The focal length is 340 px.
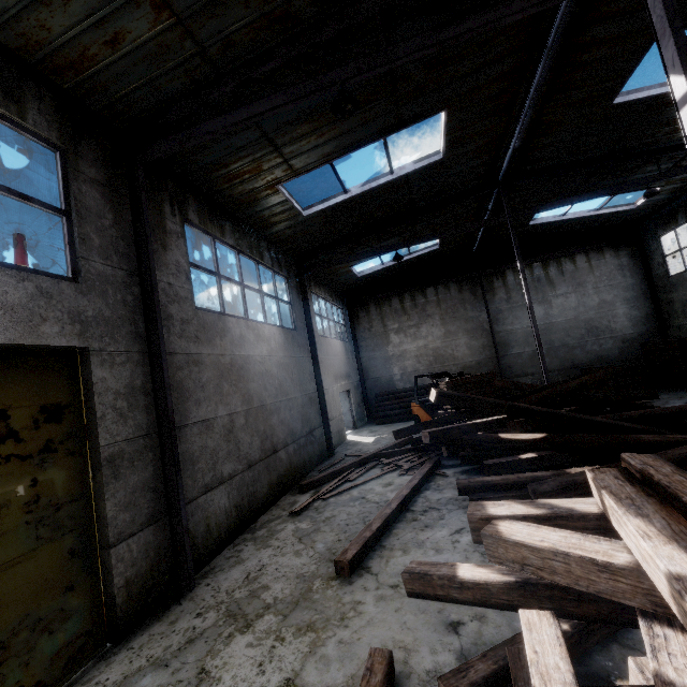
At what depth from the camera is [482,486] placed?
6.54m

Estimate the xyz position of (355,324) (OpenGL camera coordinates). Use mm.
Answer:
(774, 1177, -21531)

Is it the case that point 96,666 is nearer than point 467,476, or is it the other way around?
point 96,666

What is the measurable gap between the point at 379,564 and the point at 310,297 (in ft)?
36.8

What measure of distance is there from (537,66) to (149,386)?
33.3 ft

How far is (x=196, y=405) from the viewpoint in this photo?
6.68 metres

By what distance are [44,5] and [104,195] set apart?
2.22m

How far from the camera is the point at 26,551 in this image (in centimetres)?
386

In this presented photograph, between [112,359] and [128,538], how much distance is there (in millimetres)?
2549

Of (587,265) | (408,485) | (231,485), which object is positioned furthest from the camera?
(587,265)

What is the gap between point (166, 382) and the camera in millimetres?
5719

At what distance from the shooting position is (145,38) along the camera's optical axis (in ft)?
16.0

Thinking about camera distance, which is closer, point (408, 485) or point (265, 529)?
point (265, 529)

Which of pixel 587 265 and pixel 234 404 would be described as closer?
pixel 234 404

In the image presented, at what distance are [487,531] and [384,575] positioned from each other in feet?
10.4

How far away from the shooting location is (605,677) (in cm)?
289

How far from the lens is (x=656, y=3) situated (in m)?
4.20

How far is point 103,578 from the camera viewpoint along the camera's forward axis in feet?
14.9

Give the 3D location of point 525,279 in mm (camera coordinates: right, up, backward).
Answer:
(6162, 2163, -11633)

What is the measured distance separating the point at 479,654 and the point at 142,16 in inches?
336

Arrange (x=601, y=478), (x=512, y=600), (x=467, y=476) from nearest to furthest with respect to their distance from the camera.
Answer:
1. (x=601, y=478)
2. (x=512, y=600)
3. (x=467, y=476)

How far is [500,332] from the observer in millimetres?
19375

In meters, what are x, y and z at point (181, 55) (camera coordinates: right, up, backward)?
(-2.46, 4.39, -5.23)
